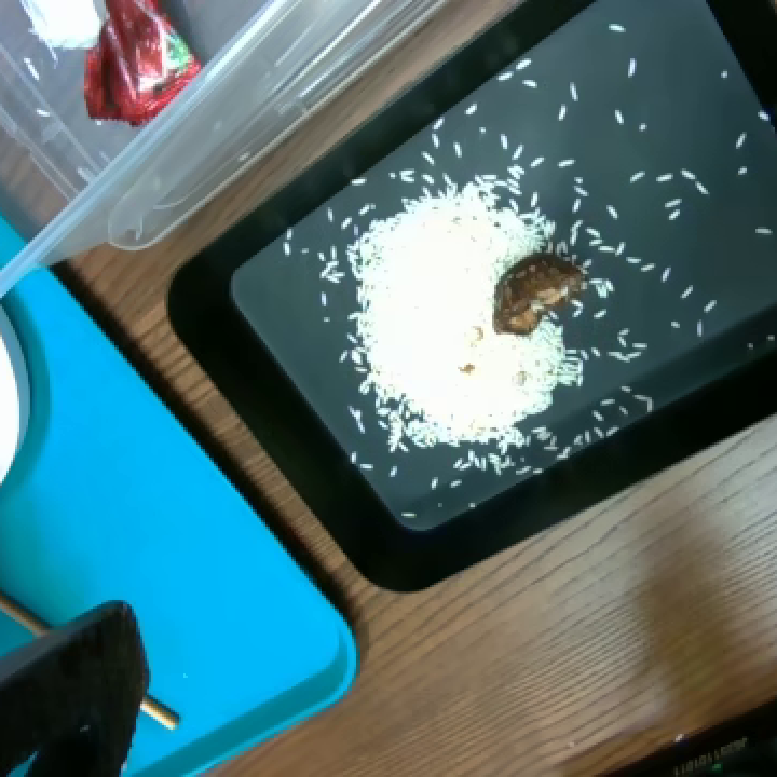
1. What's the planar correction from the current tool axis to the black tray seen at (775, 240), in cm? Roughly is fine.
13 cm to the right, 0 cm up
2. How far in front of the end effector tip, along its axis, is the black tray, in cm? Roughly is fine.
23 cm
